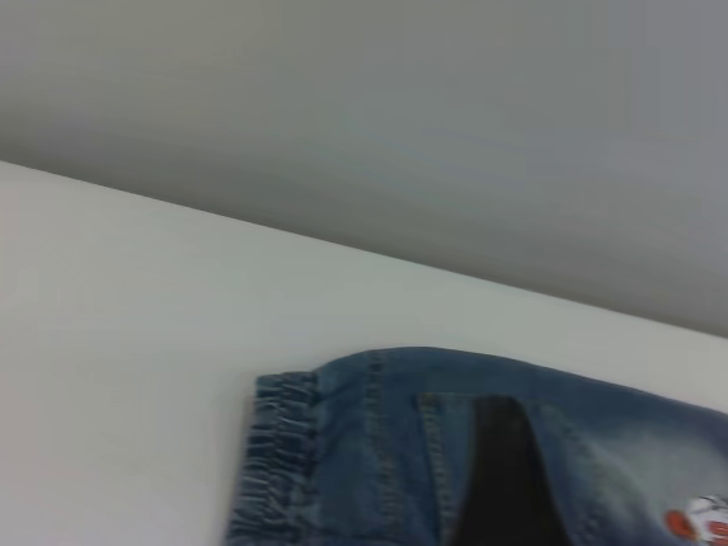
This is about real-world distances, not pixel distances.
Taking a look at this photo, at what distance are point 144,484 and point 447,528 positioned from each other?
7.65 inches

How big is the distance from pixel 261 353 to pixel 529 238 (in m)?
0.308

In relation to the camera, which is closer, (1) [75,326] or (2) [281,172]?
(1) [75,326]

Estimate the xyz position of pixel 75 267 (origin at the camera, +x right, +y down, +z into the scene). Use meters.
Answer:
(-0.213, -0.004, 0.581)

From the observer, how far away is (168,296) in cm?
58.8

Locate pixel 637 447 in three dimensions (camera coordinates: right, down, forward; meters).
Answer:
(0.213, 0.136, 0.607)

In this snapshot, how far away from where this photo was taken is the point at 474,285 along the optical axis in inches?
27.63

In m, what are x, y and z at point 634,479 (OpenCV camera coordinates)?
(0.201, 0.154, 0.579)

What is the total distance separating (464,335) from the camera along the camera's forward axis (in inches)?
25.79

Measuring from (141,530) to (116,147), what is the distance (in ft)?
1.181

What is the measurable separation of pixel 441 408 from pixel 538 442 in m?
0.079

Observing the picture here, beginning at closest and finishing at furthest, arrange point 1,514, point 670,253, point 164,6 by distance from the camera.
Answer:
1. point 1,514
2. point 164,6
3. point 670,253

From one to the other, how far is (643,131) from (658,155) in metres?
0.031

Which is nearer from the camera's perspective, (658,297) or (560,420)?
(560,420)

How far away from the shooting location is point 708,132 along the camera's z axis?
2.119 feet

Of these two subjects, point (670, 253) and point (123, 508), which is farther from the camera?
point (670, 253)

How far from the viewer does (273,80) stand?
25.01 inches

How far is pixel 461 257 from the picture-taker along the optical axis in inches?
30.53

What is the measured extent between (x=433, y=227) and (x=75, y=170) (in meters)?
0.334

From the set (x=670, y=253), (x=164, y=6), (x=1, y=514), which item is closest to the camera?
(x=1, y=514)

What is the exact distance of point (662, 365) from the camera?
27.65 inches

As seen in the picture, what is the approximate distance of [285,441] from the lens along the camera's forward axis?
505mm

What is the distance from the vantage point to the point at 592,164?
0.681m
